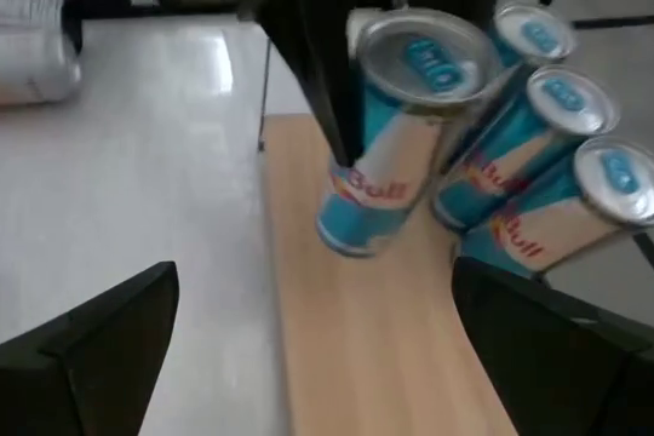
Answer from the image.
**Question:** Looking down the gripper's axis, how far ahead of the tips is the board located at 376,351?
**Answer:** Around 134 mm forward.

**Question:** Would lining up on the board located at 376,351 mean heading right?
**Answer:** yep

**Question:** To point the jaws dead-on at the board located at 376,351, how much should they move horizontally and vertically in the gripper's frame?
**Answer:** Go 60 mm right and 133 mm down.

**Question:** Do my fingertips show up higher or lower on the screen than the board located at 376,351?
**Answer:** In the picture, the fingertips appear higher than the board located at 376,351.

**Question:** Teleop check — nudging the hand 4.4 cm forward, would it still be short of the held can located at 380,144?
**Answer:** yep

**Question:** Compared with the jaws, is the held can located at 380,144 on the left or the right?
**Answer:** Right, as far as I can tell.

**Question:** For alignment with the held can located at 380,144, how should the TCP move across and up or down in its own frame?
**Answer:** Shift 32 mm right and 27 mm up.

